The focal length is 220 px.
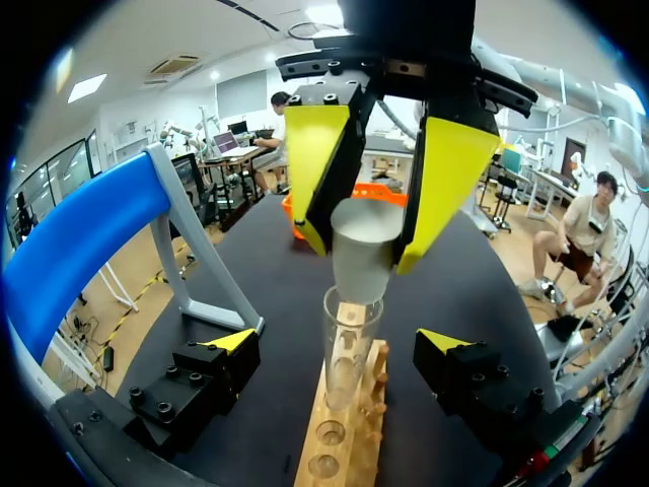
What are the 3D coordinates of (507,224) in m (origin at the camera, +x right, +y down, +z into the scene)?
(2.256, -0.377, 2.135)

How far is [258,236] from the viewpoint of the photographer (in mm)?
492

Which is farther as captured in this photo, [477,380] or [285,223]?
[285,223]

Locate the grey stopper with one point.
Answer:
(362, 245)

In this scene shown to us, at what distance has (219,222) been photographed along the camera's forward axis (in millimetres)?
2169

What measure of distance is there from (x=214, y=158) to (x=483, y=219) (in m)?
2.89

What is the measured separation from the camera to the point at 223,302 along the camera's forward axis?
0.33 m

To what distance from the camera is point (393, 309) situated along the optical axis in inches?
12.59

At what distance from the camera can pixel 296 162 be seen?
0.08 meters

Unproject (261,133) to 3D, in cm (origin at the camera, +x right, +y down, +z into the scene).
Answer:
(-141.6, -230.6, 349.9)

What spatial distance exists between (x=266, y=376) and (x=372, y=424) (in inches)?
5.62

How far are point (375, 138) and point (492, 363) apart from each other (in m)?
2.55

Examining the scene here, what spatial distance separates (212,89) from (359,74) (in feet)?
22.62

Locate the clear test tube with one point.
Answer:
(347, 350)

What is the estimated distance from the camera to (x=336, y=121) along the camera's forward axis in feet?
0.26

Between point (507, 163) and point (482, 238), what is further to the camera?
point (507, 163)

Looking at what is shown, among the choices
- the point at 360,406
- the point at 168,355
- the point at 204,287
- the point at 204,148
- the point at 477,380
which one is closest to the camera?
the point at 477,380

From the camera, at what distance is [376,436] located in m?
0.16

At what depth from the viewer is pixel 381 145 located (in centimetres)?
170.6
